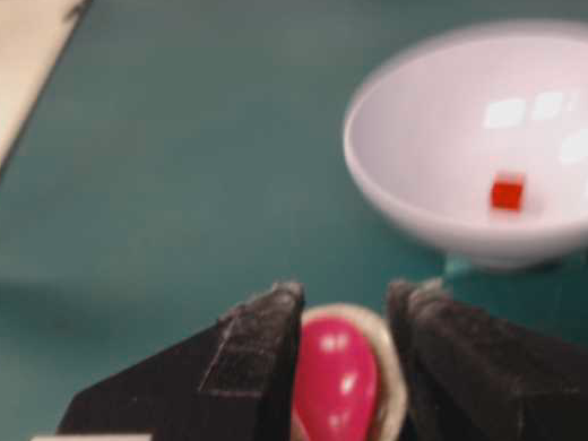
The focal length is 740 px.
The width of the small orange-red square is 1.4 cm.
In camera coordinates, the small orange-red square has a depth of 35.0 cm.
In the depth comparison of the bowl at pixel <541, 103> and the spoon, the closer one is the spoon.
